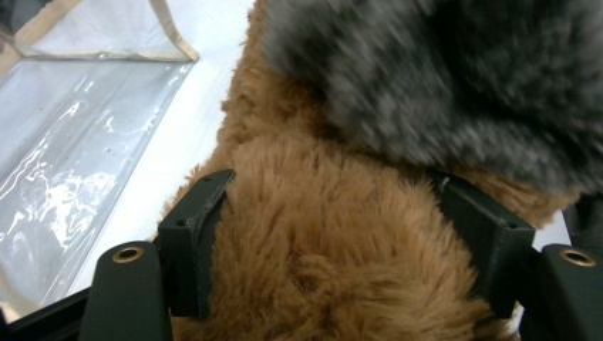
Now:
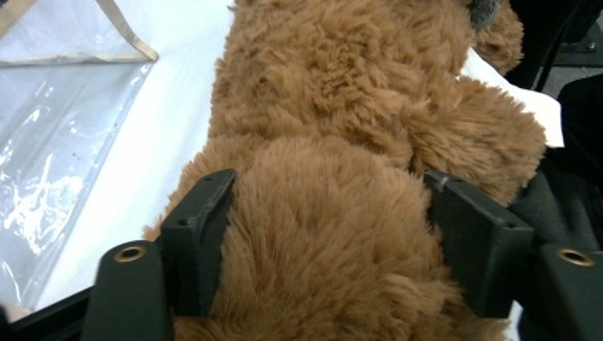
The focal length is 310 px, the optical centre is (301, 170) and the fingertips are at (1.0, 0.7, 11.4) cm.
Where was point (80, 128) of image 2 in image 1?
[116, 125]
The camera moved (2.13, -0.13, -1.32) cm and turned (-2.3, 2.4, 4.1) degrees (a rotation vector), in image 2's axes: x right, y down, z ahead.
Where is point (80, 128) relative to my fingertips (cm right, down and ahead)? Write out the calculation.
Match in image 1: (116, 125)
Lens distortion: small, but the parallax is too slight for a reliable depth
Estimated depth ≈ 27.0 cm
Right of the camera ≈ -19.5 cm
Down from the camera ≈ -3.7 cm
From the fingertips = (right, down, depth) - fingertips = (-19.5, -3.7, 27.0) - (1.0, 0.7, 11.4) = (-20.5, -4.4, 15.6) cm
Between the fingers? no
